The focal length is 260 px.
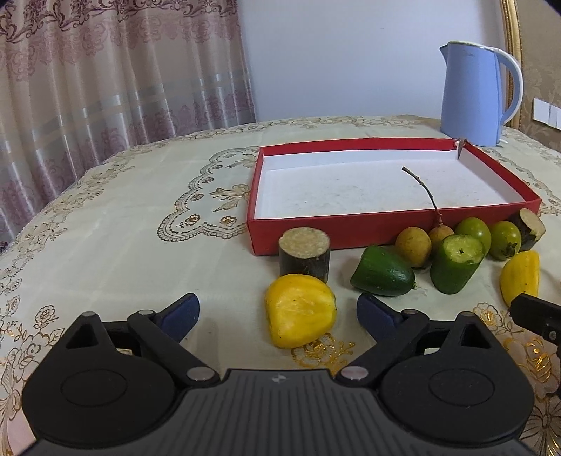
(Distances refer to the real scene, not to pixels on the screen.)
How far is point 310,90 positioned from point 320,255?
1.256m

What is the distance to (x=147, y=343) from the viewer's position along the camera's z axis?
2.76 inches

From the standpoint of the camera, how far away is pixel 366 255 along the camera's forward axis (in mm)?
162

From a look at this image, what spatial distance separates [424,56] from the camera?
0.891 metres

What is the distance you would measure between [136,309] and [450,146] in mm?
454

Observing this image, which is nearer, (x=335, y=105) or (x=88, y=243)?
(x=88, y=243)

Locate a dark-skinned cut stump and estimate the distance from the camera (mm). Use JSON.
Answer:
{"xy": [304, 253], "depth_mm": 164}

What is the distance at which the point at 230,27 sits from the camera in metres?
1.036

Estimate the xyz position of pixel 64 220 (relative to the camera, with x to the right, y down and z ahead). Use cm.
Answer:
(-36.3, -2.2, 33.5)

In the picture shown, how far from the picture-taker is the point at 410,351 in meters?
0.072

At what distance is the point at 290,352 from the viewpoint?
5.49 inches

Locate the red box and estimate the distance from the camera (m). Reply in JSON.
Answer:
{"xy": [350, 229], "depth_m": 0.193}

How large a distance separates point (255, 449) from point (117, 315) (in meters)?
0.183

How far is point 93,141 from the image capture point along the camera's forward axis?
2.340 ft

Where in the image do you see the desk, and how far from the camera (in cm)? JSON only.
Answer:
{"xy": [105, 224], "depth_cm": 29.7}

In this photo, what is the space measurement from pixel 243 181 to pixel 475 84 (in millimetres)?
521

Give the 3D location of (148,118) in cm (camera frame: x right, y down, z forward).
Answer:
(-51.4, -45.2, 87.1)

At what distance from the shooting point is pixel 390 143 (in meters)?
0.338

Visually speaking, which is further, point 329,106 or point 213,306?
point 329,106
